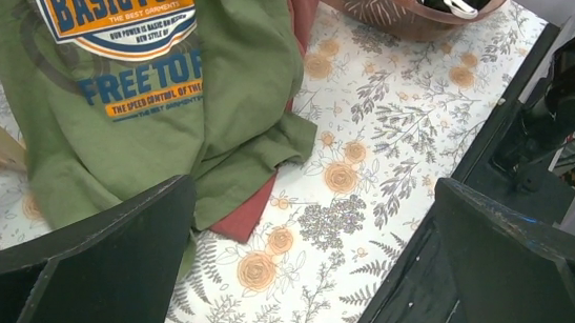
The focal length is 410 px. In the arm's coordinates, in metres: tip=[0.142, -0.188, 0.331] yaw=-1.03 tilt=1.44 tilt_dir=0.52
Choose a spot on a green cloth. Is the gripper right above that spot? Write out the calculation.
Green cloth: pixel (128, 98)
Spot straight below the gripper: (261, 319)
Offset right in the image ≈ -0.154 m
Offset up in the image ≈ 0.187 m
Image right, in the arm's axes = (cos(yaw), sin(yaw)) = (cos(-1.03), sin(-1.03)) = (0.515, -0.857)
Image up, in the arm's axes = (-sin(yaw), cos(yaw)) = (0.857, 0.515)
Move = offset right × image right + offset up × image up = -0.154 × (0.515, -0.857) + 0.187 × (0.857, 0.515) = (0.081, 0.228) m
Goal = tip + move = (0.142, -0.188) + (0.081, 0.228) = (0.223, 0.040) m
Length of the move = √(0.081² + 0.228²) = 0.242 m
Lined up (within 0.02 m)? 0.242 ≥ 0.02, so no
